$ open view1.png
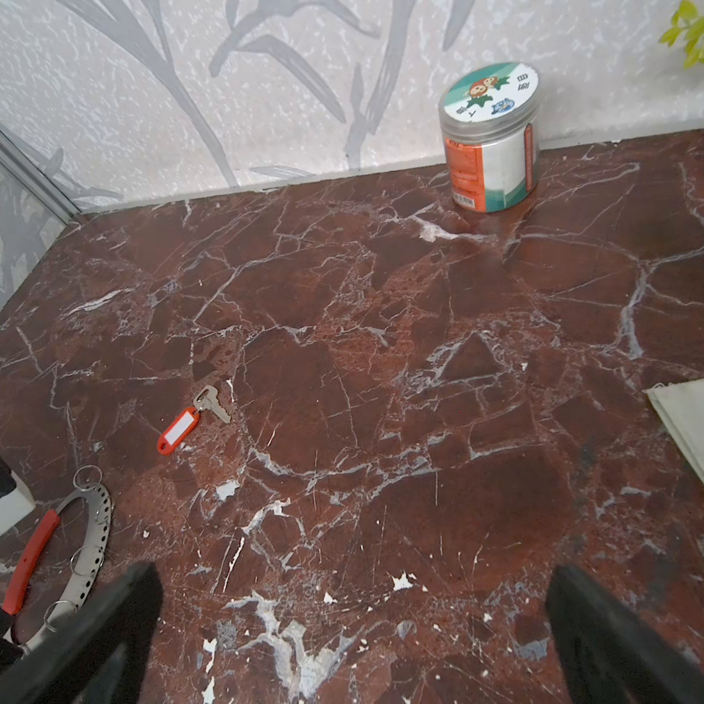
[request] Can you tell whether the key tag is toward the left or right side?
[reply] left
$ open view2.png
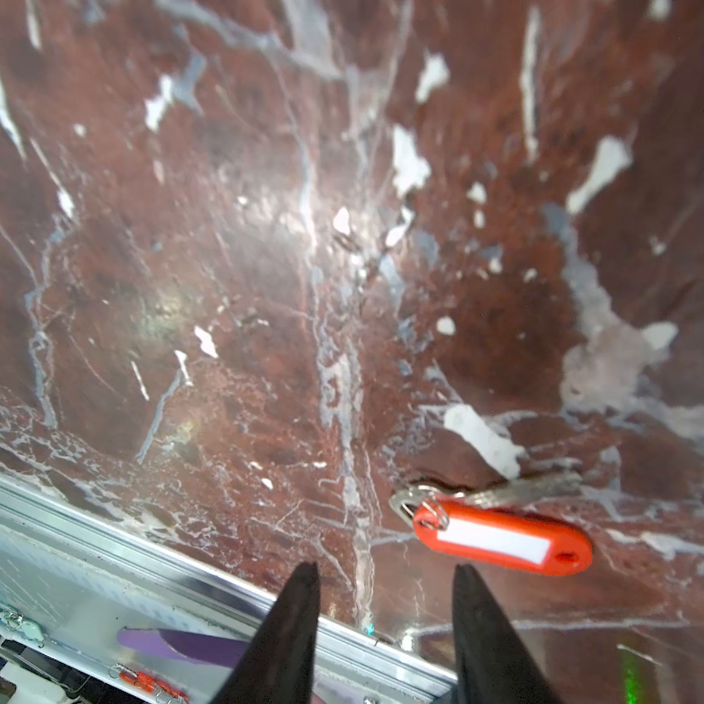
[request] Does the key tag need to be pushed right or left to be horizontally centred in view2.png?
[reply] left
